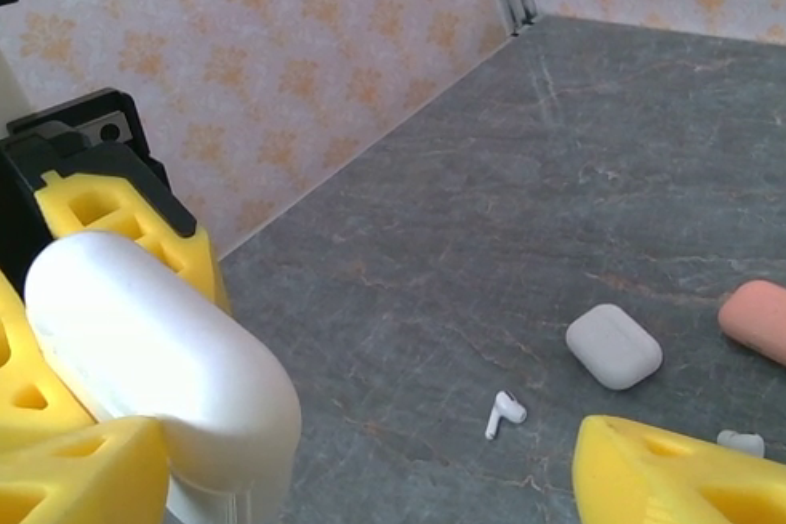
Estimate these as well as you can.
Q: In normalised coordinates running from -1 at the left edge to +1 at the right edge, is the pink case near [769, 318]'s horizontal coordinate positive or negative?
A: positive
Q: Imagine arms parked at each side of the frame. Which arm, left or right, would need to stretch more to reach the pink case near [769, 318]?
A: left
